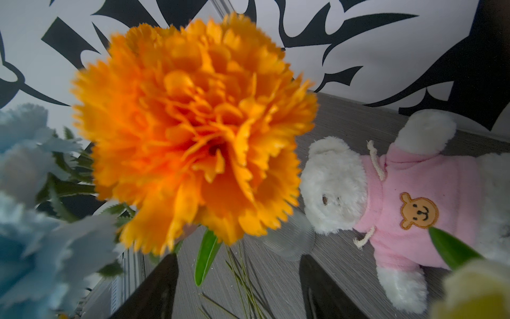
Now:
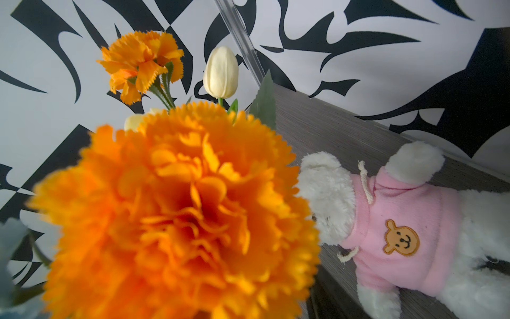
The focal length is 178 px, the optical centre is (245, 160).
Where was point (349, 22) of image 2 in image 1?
[346, 10]
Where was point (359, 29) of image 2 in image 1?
[357, 15]
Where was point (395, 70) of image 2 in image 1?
[397, 49]
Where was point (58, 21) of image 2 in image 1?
[80, 41]
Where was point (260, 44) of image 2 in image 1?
hidden
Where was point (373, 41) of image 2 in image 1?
[371, 24]
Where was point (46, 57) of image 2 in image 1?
[70, 73]
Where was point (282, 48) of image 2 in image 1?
[283, 47]
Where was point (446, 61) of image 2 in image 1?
[447, 31]
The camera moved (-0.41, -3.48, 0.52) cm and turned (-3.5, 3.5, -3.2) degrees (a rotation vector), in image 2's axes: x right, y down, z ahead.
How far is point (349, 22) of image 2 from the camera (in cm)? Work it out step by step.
Same point in image 1: (346, 10)
Lens distortion: small, but non-square pixels can throw off triangulation
Depth by eye ≈ 28.0 cm
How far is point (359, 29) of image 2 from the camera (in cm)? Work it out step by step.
Same point in image 1: (357, 15)
Lens distortion: small, but non-square pixels can throw off triangulation
Depth by eye ≈ 27.6 cm
